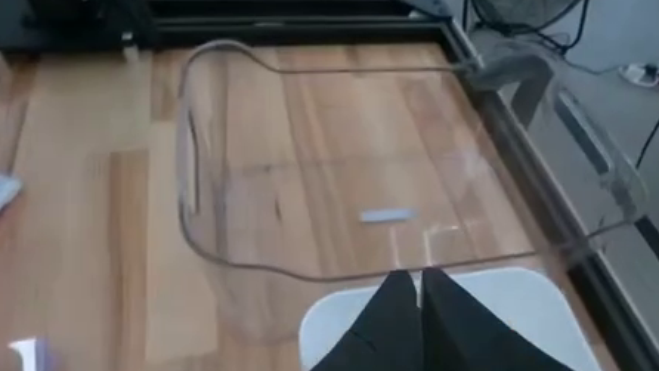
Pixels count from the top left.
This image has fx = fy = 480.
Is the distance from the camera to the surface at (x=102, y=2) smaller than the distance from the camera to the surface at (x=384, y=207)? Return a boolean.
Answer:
false
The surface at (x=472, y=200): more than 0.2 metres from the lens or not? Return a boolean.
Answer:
true
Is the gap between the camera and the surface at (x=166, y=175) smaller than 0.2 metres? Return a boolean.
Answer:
false
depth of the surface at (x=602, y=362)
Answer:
0.299 metres
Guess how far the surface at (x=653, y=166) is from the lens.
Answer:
1.696 metres
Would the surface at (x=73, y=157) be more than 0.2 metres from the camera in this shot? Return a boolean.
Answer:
true
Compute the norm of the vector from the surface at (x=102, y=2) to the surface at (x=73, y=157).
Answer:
0.163 metres
